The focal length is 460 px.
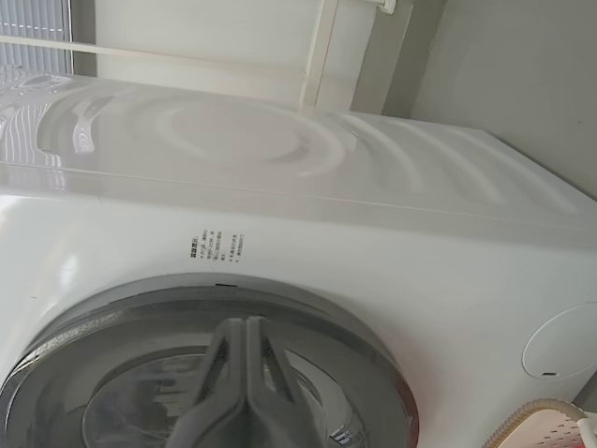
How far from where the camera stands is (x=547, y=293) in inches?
17.72

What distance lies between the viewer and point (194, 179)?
1.384 feet

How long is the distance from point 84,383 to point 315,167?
0.324m

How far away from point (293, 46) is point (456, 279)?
84.9 centimetres

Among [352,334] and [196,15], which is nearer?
[352,334]

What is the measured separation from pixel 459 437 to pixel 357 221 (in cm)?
31.1

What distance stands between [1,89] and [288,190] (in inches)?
17.78

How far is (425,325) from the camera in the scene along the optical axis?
0.456 meters

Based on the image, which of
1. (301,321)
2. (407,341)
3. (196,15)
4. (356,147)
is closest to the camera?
(301,321)

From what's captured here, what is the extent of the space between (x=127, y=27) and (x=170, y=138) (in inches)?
26.01

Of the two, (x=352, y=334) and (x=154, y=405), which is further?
(x=154, y=405)

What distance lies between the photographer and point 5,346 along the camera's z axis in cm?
41.8

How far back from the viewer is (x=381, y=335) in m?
0.458

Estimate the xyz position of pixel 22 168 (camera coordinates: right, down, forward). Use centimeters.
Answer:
(-24.4, -5.1, 38.2)

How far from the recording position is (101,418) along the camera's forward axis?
0.487m

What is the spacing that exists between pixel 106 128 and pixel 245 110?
0.712 ft

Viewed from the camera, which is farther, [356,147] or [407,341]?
[356,147]

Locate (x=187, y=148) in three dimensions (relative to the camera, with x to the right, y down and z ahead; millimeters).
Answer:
(-121, -82, 496)

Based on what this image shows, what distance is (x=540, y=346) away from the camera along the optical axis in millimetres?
481

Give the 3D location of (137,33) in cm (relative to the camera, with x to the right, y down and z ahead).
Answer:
(-36.6, -43.4, 103.4)

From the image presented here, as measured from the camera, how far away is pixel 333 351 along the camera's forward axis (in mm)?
415

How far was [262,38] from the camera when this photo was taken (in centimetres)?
110.0

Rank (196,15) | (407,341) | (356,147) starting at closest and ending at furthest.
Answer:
(407,341), (356,147), (196,15)
